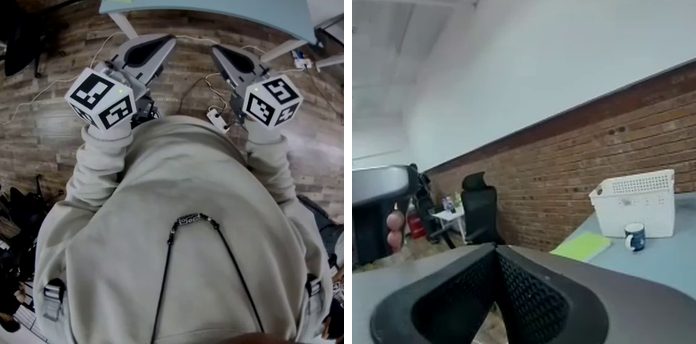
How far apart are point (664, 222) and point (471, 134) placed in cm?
188.3

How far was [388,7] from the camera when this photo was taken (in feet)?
4.264

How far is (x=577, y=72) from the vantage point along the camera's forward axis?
1.094 m

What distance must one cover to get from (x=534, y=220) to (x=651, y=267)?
1388mm

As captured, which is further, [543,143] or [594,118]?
[543,143]

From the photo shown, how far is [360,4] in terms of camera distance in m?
1.083

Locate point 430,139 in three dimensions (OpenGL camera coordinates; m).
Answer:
(-1.553, 0.532, -2.970)

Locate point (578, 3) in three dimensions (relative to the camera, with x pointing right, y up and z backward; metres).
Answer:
(0.368, 1.001, -0.918)

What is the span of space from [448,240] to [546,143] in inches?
52.52

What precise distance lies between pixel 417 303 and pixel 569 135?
145.2 centimetres

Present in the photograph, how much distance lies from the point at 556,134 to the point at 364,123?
4288 millimetres

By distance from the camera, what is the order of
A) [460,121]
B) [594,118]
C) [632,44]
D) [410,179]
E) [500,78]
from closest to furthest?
[410,179] < [632,44] < [594,118] < [500,78] < [460,121]

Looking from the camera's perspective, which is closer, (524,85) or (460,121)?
(524,85)

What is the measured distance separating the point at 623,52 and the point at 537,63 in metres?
0.594

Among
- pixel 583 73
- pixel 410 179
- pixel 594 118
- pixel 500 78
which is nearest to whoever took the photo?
pixel 410 179

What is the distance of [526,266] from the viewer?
0.091 meters

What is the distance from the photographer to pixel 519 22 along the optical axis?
4.034 ft

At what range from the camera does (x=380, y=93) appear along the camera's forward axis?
2.836 meters

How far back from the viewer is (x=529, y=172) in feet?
5.944

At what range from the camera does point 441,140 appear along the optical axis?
2670 mm

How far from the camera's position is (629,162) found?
3.861 feet

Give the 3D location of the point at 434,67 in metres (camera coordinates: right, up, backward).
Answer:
(-1.235, 1.469, -2.296)

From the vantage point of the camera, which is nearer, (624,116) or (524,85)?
(624,116)
